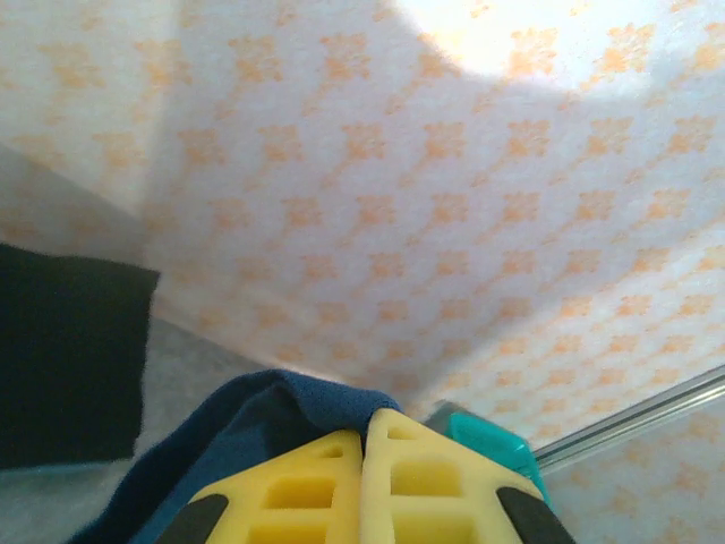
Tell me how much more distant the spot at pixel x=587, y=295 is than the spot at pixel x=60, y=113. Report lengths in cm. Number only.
18.8
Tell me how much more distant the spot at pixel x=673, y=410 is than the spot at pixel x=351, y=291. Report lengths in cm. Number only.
15.7
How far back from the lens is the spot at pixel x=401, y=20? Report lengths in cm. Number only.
42.6
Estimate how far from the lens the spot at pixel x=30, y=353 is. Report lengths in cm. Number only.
42.7
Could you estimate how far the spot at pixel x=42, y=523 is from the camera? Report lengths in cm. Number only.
44.5
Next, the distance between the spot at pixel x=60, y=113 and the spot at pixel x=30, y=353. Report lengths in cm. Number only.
25.8
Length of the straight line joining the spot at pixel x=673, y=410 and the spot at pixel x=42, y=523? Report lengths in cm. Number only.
98.1
